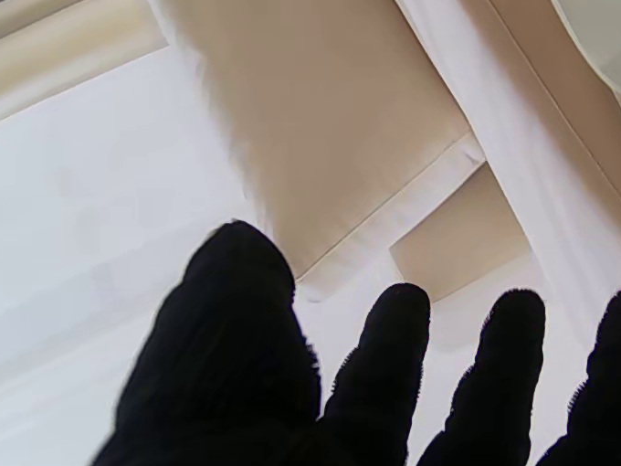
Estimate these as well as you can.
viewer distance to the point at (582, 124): 43.0 cm
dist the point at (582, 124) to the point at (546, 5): 12.8 cm
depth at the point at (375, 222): 47.7 cm
